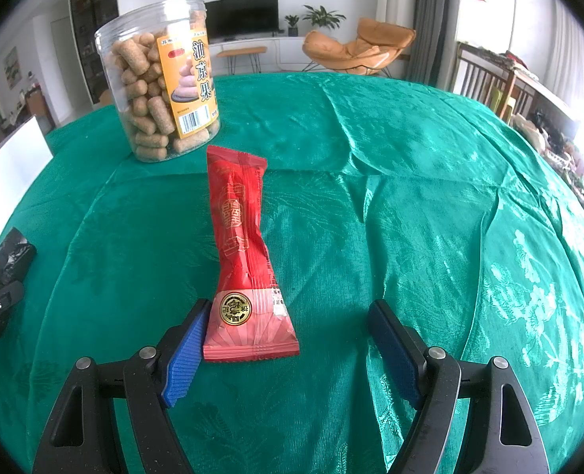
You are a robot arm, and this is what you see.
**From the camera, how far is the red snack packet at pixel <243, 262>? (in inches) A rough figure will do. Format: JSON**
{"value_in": 4}

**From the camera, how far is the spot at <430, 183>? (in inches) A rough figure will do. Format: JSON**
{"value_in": 7}

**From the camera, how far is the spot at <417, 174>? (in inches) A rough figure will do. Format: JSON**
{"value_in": 8}

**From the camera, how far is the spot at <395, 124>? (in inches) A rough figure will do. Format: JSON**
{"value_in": 10}

